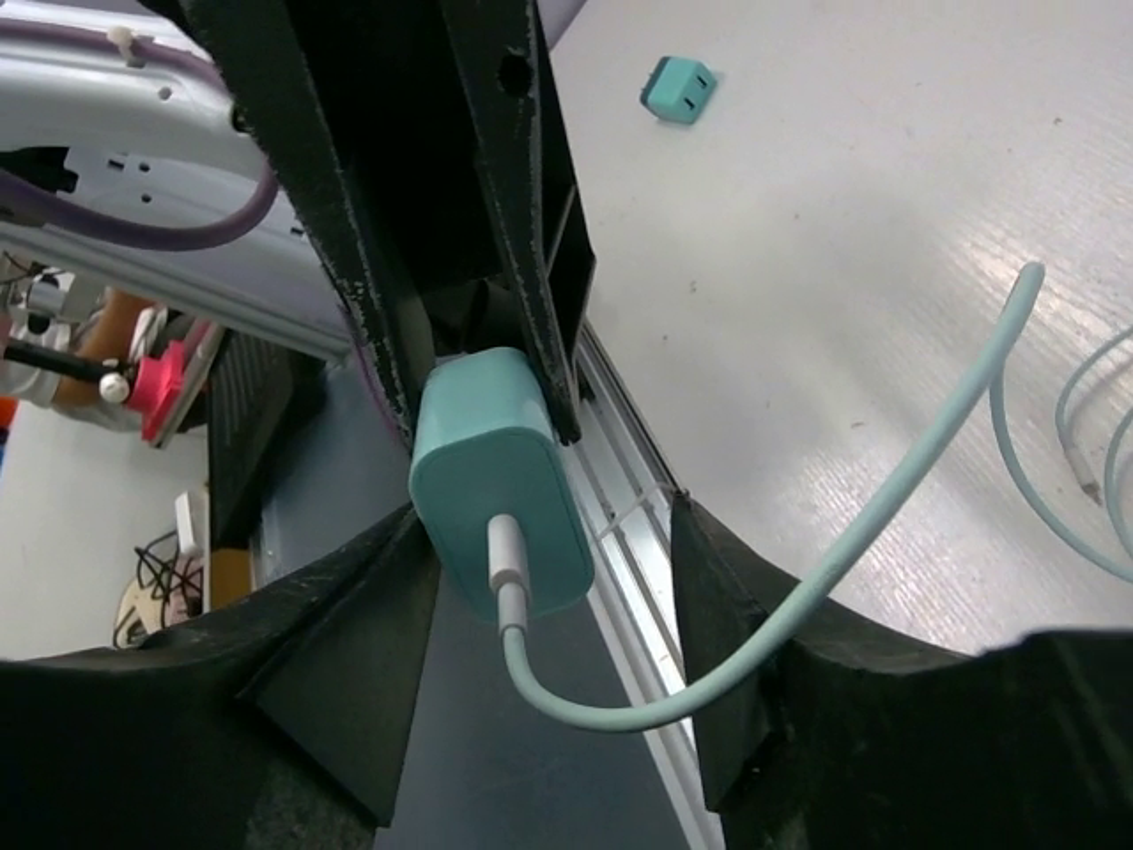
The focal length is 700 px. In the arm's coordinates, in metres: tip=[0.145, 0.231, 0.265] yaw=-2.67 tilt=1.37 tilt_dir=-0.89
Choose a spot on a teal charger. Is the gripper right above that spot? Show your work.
Teal charger: at (485, 450)
Going straight down, the gripper lands at: (555, 507)
Error right in the image ≈ 0.012 m, ignoring height (the point only appears left of the landing spot because of the viewpoint)
Error up in the image ≈ 0.003 m
Image right, in the arm's axes = (cos(yaw), sin(yaw)) = (cos(-2.67), sin(-2.67)) = (-0.891, -0.454)
Image up, in the arm's axes = (-sin(yaw), cos(yaw)) = (0.454, -0.891)
Move = error right × image right + error up × image up = 0.012 × (-0.891, -0.454) + 0.003 × (0.454, -0.891) = (-0.009, -0.008) m
Target = tip + move = (0.145, 0.231) + (-0.009, -0.008) = (0.136, 0.223) m
Length of the move = √((-0.009)² + (-0.008)²) = 0.012 m
Lined up (within 0.02 m)? 0.012 < 0.02, so yes
